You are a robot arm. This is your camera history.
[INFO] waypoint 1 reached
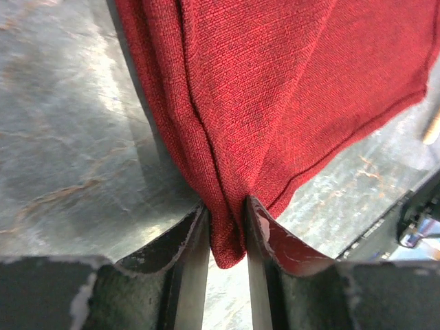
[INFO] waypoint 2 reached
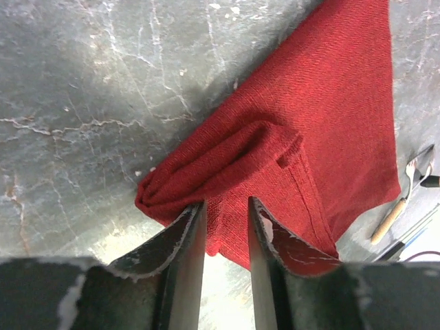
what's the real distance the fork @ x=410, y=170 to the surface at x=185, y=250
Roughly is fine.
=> 16 inches
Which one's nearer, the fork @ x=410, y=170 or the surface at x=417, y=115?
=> the surface at x=417, y=115
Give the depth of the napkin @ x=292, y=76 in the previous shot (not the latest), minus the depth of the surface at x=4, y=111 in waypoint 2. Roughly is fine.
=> 2 inches
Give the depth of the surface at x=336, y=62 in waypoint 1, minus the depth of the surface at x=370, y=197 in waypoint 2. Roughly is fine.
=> -6 inches
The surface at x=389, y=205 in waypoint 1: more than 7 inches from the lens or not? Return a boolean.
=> true
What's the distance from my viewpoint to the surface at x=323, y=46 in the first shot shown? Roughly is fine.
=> 6 inches
